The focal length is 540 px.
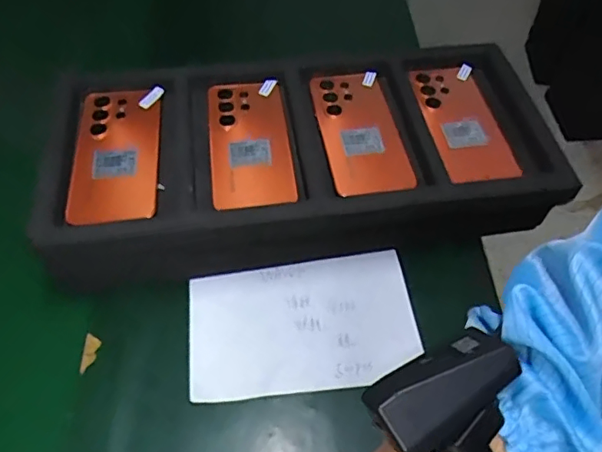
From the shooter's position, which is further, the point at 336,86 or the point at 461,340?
the point at 336,86

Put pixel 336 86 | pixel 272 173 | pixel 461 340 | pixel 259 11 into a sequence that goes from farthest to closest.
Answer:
pixel 259 11
pixel 336 86
pixel 272 173
pixel 461 340

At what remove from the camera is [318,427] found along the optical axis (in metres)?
0.443

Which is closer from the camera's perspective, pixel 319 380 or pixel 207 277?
pixel 319 380

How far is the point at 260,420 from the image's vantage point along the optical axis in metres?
0.451

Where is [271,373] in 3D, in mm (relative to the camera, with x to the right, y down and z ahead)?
(-26, 129, 474)

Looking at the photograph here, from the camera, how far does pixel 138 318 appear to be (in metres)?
0.502

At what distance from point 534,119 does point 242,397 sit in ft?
1.258

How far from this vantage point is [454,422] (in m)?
0.244

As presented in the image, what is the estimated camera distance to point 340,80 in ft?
1.934

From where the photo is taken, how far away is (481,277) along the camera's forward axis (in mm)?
559

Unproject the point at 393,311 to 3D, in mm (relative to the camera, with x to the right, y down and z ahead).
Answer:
(89, 82, 521)

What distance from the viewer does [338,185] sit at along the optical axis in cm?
50.6

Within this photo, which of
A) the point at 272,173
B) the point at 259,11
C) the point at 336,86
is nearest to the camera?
the point at 272,173

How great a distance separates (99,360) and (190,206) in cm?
15.9

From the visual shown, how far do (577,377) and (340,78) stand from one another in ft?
1.382

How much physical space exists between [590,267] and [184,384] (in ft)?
1.094

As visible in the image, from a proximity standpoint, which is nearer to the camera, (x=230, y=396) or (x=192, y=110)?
(x=230, y=396)

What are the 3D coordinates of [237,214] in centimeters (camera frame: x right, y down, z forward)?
(-5.5, -1.0, 47.1)

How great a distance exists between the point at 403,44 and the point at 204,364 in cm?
69.9

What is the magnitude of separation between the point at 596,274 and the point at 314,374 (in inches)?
10.80

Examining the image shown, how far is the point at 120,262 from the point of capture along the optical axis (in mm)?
485

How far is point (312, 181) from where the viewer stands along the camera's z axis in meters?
0.502
